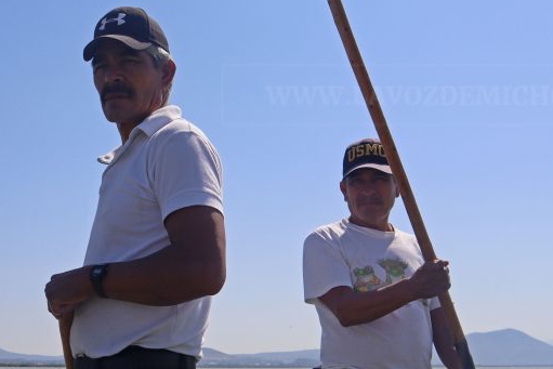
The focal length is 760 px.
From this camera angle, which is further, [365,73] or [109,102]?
[365,73]

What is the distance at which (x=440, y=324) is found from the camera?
3.33 meters

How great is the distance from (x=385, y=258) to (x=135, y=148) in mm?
1478

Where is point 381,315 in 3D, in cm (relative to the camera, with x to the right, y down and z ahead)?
(37, 47, 273)

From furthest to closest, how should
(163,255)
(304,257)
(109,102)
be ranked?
(304,257) → (109,102) → (163,255)

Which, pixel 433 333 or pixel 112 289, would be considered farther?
pixel 433 333

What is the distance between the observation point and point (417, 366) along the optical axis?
2.86 meters

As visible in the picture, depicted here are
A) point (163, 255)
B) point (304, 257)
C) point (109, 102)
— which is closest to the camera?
point (163, 255)

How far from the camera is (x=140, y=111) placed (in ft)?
6.51

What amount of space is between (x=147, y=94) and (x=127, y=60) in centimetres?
10

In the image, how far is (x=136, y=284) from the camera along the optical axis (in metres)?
1.65

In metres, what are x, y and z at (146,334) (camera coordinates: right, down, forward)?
(-0.29, 0.34, 1.68)

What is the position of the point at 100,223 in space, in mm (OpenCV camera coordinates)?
(-443, 97, 1875)

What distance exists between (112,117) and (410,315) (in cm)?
152

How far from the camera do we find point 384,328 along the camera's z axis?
9.32 feet

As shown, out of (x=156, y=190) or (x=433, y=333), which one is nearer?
(x=156, y=190)

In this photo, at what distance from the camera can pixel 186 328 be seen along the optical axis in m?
1.76

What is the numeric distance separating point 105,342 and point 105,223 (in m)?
0.31

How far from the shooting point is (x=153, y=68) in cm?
200

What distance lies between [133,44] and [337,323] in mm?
1471

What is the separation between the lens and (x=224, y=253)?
172 cm

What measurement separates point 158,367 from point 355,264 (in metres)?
1.45

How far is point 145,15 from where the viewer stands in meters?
2.00
